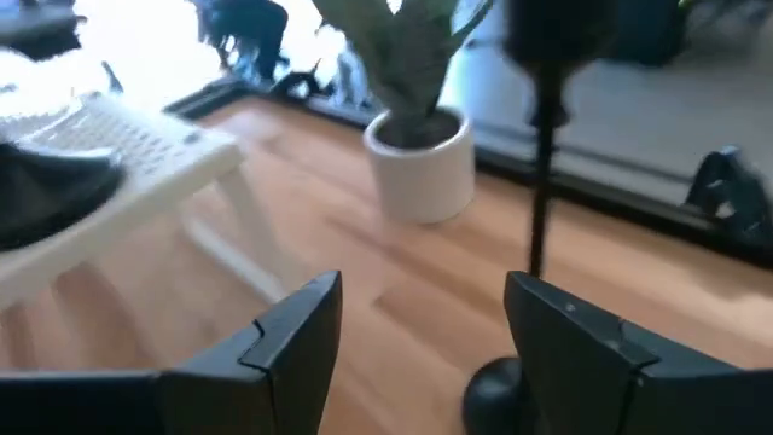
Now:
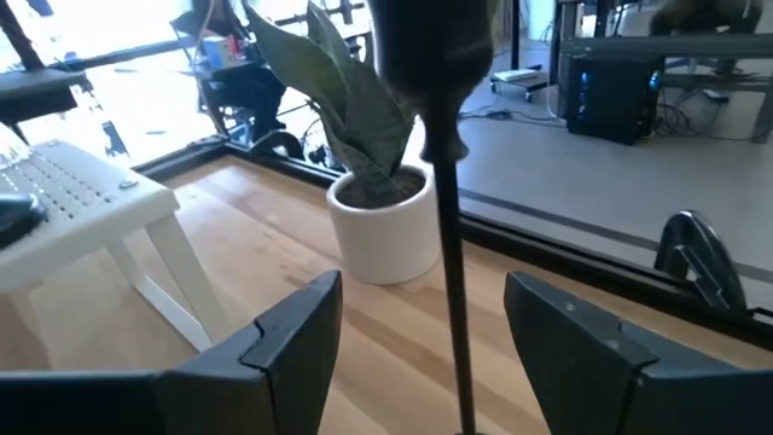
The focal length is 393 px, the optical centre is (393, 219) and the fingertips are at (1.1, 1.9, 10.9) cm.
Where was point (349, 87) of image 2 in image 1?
[394, 30]
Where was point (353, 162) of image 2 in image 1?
[392, 105]
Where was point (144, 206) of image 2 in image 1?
[216, 159]
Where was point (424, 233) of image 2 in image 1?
[459, 173]
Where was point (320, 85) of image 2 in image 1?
[364, 29]
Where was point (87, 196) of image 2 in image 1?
[155, 150]
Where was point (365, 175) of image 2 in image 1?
[403, 118]
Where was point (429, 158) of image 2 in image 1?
[532, 120]
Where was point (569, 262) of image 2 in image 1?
[599, 200]
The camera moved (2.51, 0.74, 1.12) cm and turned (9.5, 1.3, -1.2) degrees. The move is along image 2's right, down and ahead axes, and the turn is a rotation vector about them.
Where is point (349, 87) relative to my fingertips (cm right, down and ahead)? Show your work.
Same point in image 1: (394, 30)
Lens distortion: small
Without the rotation = (394, 30) rotated by (-9.5, -1.3, 1.2) degrees = (388, 105)
Shift in x = 388 − 349 = 39 px
Pixels from centre = 388 − 393 = -5 px
Depth = (focal length × move right − pixels from centre × move ahead) ÷ shift = (393 × 2.51 − (-5) × 1.12) ÷ 39 = (986.43 − (-5.6)) ÷ 39 = 992.03 ÷ 39 = 25.4 cm
Right of the camera = (x − centre x) × depth ÷ focal length = (349 − 393) × 25.4 ÷ 393 = -2.8 cm
Down from the camera = (y − centre y) × depth ÷ focal length = (87 − 219) × 25.4 ÷ 393 = -8.5 cm
From the fingertips = (right, down, depth) − fingertips = (-2.8, -8.5, 25.4) − (1.1, 1.9, 10.9) = (-3.9, -10.4, 14.5) cm
If I closed now, would that point be between the fingertips? no
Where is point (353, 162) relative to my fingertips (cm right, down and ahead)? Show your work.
Same point in image 1: (392, 105)
Lens distortion: small
Without the rotation = (392, 105) rotated by (-9.5, -1.3, 1.2) degrees = (385, 173)
Shift in x = 385 − 353 = 32 px
Pixels from centre = 385 − 393 = -8 px
Depth = (focal length × move right − pixels from centre × move ahead) ÷ shift = (393 × 2.51 − (-8) × 1.12) ÷ 32 = (986.43 − (-8.96)) ÷ 32 = 995.39 ÷ 32 = 31.1 cm
Right of the camera = (x − centre x) × depth ÷ focal length = (353 − 393) × 31.1 ÷ 393 = -3.2 cm
Down from the camera = (y − centre y) × depth ÷ focal length = (162 − 219) × 31.1 ÷ 393 = -4.5 cm
From the fingertips = (right, down, depth) − fingertips = (-3.2, -4.5, 31.1) − (1.1, 1.9, 10.9) = (-4.3, -6.4, 20.2) cm
If I closed now, would that point be between the fingertips? no
